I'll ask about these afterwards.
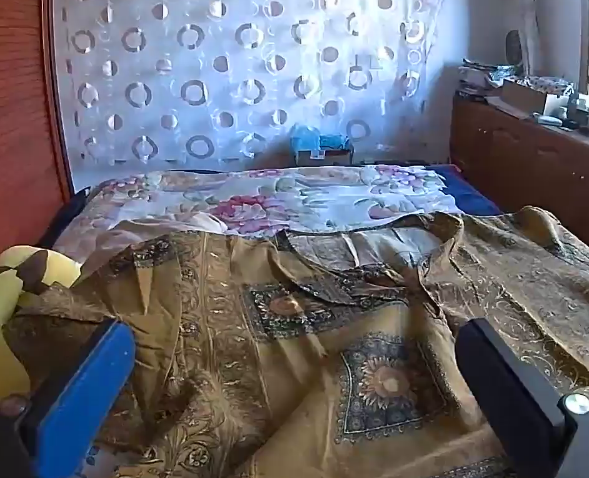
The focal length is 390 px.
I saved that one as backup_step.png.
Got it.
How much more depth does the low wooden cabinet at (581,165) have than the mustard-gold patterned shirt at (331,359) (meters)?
0.94
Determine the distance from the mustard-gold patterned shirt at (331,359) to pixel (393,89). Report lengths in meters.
2.09
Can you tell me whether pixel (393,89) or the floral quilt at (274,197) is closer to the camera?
floral quilt at (274,197)
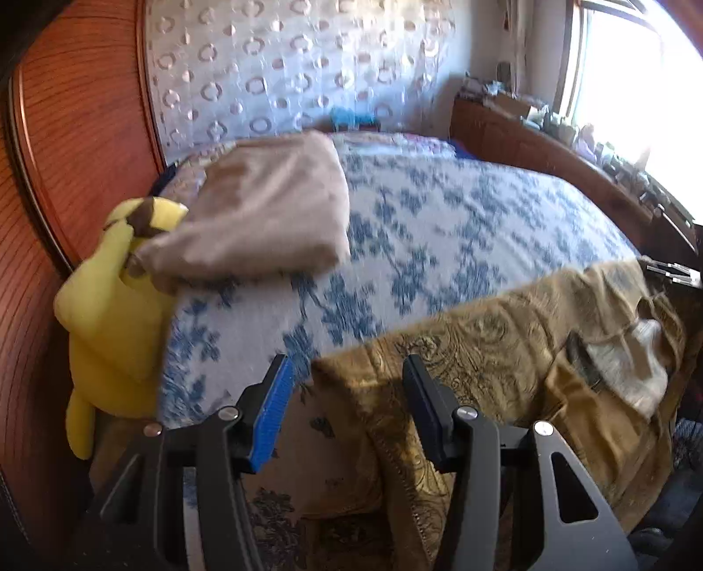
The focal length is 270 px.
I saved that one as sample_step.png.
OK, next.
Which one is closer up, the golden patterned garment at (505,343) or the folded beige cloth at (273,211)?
golden patterned garment
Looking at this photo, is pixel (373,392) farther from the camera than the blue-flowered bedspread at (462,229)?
No.
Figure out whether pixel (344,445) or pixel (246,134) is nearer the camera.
pixel (344,445)
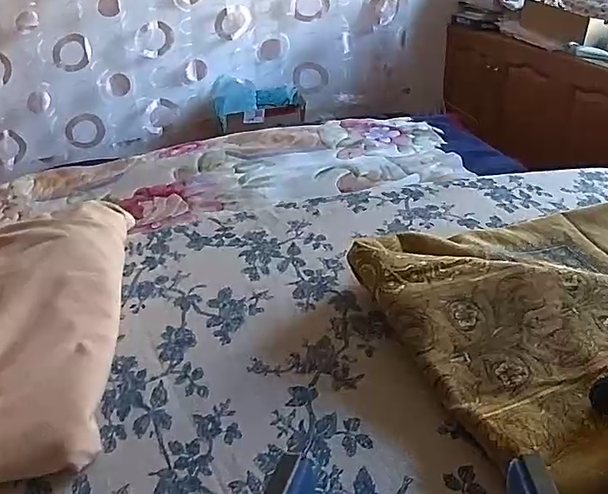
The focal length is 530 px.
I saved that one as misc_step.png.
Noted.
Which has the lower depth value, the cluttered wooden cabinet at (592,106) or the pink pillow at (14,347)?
pink pillow
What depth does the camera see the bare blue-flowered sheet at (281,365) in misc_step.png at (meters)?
0.28
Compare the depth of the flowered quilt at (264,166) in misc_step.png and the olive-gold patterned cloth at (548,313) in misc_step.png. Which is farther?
flowered quilt
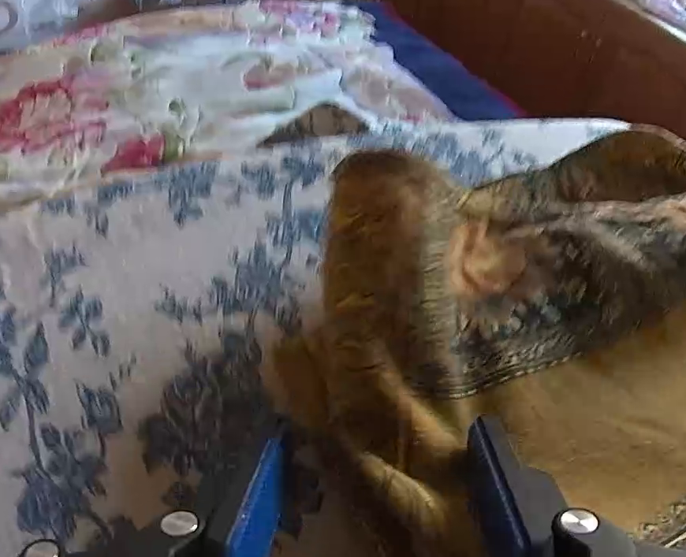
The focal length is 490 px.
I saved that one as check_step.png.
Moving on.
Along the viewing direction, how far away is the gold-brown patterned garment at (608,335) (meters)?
0.14
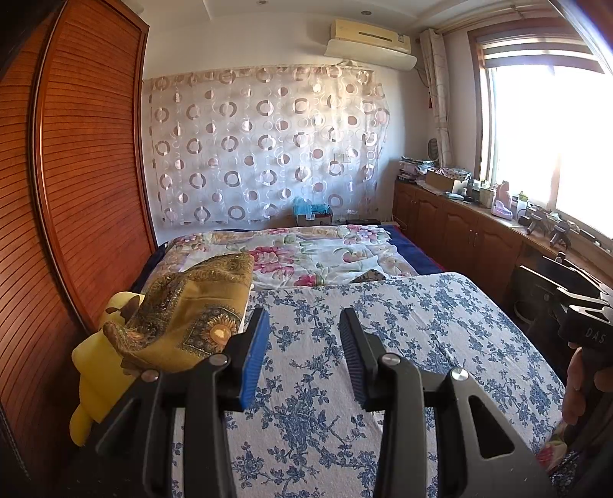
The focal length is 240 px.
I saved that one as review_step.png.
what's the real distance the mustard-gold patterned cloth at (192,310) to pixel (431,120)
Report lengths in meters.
2.57
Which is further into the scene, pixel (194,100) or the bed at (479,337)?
pixel (194,100)
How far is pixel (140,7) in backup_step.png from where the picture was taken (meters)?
1.67
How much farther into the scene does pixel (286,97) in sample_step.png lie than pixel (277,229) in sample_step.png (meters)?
1.32
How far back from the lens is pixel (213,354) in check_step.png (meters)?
0.15
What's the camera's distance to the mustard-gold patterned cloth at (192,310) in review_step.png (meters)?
0.33
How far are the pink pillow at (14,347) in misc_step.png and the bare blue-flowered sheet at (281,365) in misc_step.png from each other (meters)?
0.16
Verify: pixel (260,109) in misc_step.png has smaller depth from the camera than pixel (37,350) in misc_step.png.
No.
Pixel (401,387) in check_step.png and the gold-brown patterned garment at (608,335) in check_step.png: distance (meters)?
0.08
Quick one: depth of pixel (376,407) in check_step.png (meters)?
0.12
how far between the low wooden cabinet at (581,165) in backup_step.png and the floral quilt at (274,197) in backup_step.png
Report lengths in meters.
1.26
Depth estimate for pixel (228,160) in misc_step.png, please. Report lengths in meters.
1.32
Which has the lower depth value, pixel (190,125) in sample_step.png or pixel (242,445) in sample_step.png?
pixel (242,445) in sample_step.png
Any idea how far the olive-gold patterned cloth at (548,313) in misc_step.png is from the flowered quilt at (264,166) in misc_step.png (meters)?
1.06
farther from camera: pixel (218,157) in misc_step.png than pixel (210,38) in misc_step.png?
No.
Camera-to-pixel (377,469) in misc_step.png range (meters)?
0.22
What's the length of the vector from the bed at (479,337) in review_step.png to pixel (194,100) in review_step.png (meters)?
2.28
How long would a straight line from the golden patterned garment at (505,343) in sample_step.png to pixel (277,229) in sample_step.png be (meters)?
0.16
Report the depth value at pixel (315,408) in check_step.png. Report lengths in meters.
0.14
